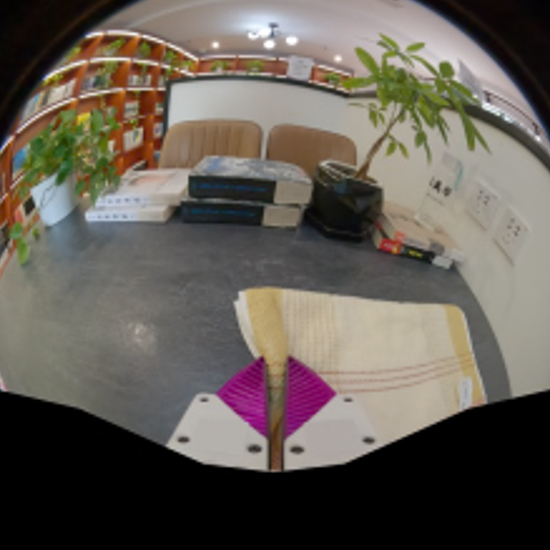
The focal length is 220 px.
Which one is more in the foreground, the surface at (199, 327) or the surface at (199, 450)?
Answer: The surface at (199, 450) is nearer.
The surface at (345, 269) is how far from the camera in centimeters? No need to be exact.
Answer: The camera is 32cm from the surface at (345, 269).
What is the depth value of the surface at (209, 192) in centimeters? No need to be exact.
Answer: Close to 33cm.
Along the viewing direction, how far away is the surface at (337, 433) in centimeters? No need to be exact.
Answer: 7cm, roughly.
